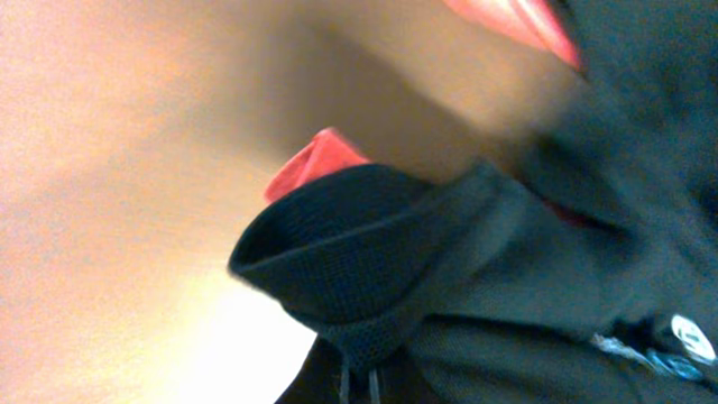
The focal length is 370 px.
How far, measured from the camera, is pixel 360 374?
0.205ft

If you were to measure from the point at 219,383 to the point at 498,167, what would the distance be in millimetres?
220

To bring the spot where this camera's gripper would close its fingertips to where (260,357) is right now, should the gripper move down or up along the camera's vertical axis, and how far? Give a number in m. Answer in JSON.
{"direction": "down", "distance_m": 0.063}

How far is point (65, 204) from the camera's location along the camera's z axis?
0.23 meters

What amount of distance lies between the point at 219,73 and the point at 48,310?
0.623 feet

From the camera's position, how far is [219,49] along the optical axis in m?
0.23

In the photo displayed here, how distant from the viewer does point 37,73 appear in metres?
0.24

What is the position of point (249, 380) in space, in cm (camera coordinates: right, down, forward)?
(-6.6, 11.3, 22.7)

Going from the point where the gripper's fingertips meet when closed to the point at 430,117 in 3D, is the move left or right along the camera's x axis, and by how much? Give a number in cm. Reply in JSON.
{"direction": "right", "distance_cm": 4.6}

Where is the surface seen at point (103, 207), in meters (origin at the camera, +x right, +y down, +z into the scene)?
(-0.163, 0.004, 0.234)

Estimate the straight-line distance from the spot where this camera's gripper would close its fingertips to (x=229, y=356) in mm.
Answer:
167

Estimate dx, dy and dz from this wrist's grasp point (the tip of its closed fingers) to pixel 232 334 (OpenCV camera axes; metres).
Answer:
(-0.077, 0.050, 0.133)

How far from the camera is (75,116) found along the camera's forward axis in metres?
0.24

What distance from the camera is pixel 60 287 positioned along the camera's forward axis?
235 mm

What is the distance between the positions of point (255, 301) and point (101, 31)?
7.94 inches

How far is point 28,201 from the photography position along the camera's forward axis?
0.776ft

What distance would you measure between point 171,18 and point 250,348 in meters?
0.22

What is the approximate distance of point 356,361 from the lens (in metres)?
0.07

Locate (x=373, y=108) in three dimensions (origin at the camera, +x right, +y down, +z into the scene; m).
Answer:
(0.011, -0.057, 0.225)

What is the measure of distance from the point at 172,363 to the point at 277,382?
0.07 m

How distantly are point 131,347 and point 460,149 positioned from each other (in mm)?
242

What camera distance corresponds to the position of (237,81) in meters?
0.23
